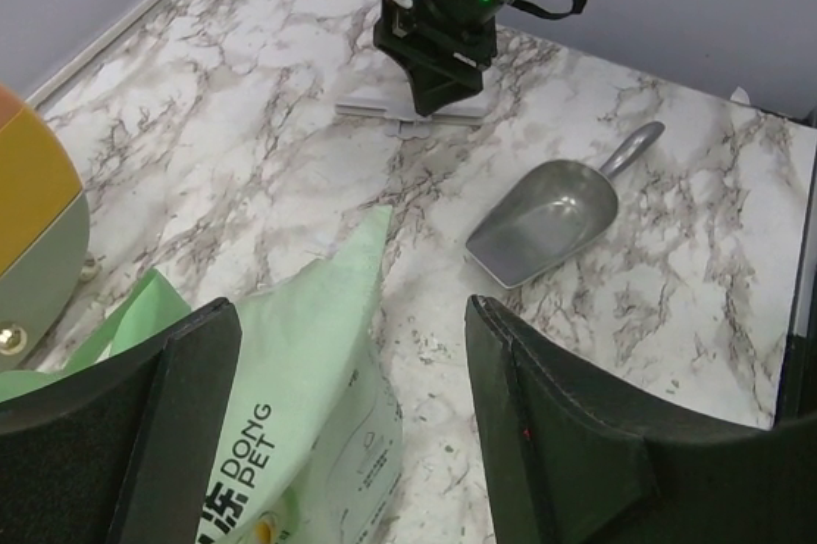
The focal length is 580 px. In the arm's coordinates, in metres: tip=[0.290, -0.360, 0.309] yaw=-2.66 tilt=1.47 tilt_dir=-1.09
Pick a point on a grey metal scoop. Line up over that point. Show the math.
Grey metal scoop: pixel (560, 208)
Where the gripper would land: (365, 478)
Error right in the picture ≈ 0.173 m
Error up in the picture ≈ 0.247 m
Picture right, in the arm's axes = (cos(yaw), sin(yaw)) = (cos(-2.66), sin(-2.66)) = (-0.886, -0.463)
Picture up, in the arm's axes = (-sin(yaw), cos(yaw)) = (0.463, -0.886)
Move = error right * picture right + error up * picture up = 0.173 * (-0.886, -0.463) + 0.247 * (0.463, -0.886) = (-0.039, -0.299) m
Target = tip + move = (0.290, -0.360) + (-0.039, -0.299) = (0.251, -0.659) m
Distance to move = sqrt((-0.039)^2 + (-0.299)^2) = 0.302 m
Already lined up (within 0.02 m)? 0.302 >= 0.02, so no
